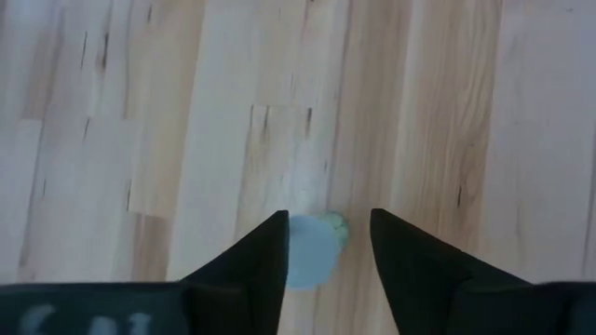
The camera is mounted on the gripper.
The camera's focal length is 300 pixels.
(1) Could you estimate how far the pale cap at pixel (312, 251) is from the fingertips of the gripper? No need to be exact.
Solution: 1 cm
